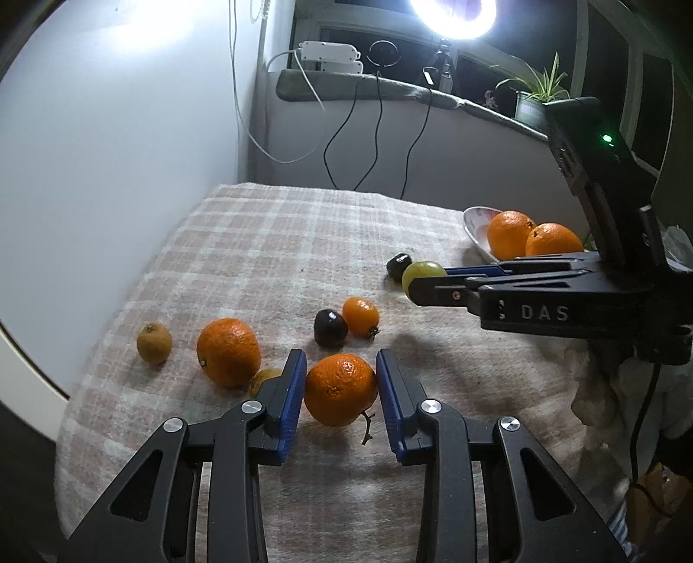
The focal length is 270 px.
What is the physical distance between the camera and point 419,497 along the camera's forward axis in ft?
0.339

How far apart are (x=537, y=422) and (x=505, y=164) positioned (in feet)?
2.235

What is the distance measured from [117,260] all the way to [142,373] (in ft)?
0.414

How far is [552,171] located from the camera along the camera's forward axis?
555 millimetres

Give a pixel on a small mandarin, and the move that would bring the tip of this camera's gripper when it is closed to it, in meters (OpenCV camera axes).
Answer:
(361, 315), offset (0.013, -0.016, 0.050)

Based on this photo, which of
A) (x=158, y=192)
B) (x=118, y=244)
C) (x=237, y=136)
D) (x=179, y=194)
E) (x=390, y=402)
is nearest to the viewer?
(x=390, y=402)

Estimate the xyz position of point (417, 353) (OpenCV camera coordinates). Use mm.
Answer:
(53, 46, 178)

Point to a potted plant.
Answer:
[536,91]

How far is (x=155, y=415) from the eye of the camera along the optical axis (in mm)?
116

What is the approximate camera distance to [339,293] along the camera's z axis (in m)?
0.216

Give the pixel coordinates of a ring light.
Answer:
[453, 17]

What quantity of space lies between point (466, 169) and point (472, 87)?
875 mm

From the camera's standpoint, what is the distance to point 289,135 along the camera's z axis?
541 mm

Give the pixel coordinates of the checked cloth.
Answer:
(302,251)

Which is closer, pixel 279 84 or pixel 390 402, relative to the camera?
pixel 390 402

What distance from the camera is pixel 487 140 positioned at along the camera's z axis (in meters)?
0.530

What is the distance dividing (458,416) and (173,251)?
0.274 m

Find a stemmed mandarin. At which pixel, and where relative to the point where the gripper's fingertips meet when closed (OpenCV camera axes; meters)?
[340,388], offset (-0.001, 0.008, -0.023)

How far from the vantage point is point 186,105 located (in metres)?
0.239

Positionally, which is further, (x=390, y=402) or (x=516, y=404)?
(x=516, y=404)

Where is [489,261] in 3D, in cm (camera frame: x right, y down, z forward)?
(15.1, -2.7, 24.3)

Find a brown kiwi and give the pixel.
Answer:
[154,342]

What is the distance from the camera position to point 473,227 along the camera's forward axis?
0.961 feet
